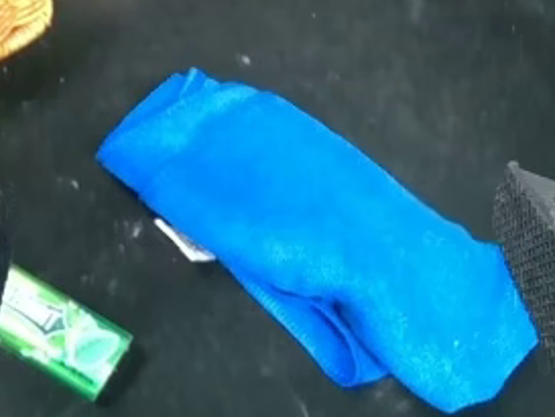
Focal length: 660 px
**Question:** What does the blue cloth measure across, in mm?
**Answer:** 82 millimeters

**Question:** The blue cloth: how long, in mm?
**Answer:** 198 millimeters

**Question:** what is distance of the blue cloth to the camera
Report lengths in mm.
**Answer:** 266 millimeters

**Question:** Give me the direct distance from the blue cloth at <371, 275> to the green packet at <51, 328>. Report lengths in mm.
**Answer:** 131 millimeters

